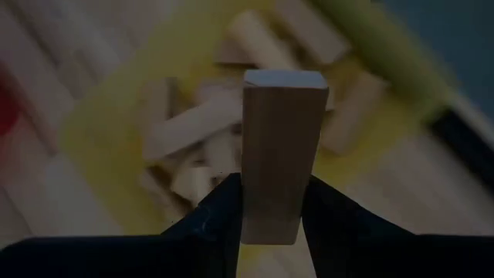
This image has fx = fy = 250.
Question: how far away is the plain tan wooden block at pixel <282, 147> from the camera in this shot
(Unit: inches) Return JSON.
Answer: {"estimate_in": 3.2}

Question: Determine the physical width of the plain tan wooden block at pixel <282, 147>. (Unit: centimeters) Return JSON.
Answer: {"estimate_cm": 2.4}

